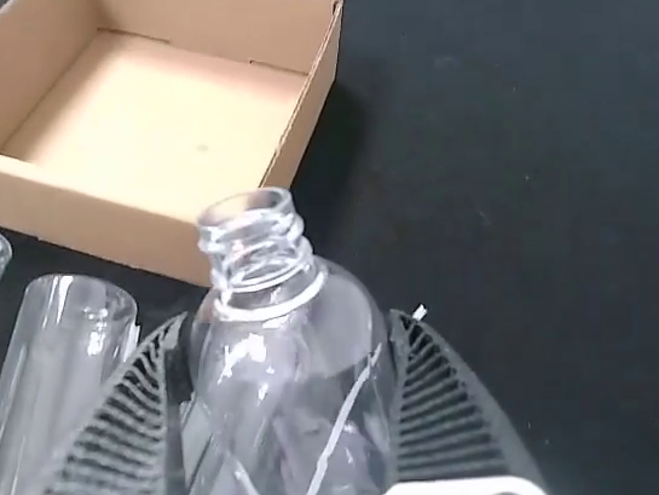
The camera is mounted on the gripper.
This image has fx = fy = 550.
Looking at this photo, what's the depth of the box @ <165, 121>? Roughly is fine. 0.29 m
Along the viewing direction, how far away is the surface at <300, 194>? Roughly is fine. 0.27 m
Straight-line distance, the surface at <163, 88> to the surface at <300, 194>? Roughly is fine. 0.10 m
